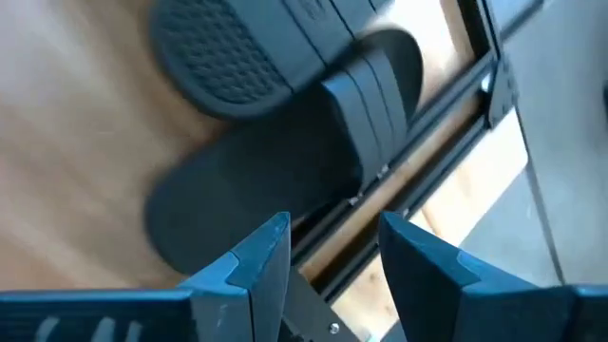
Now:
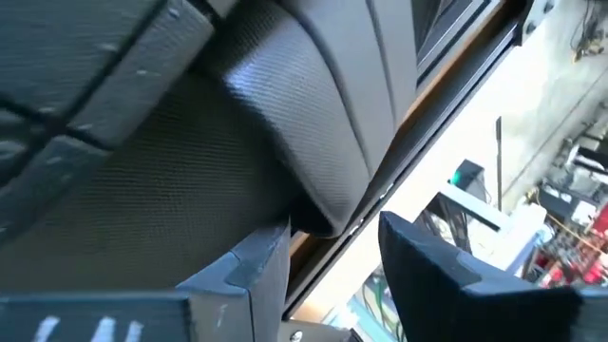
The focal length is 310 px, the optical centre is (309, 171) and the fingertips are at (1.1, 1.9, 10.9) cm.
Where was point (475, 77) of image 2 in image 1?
[455, 151]
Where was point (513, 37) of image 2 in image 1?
[483, 123]
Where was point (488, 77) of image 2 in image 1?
[469, 153]
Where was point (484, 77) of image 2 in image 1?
[464, 152]
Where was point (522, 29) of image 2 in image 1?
[488, 118]
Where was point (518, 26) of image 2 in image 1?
[484, 116]
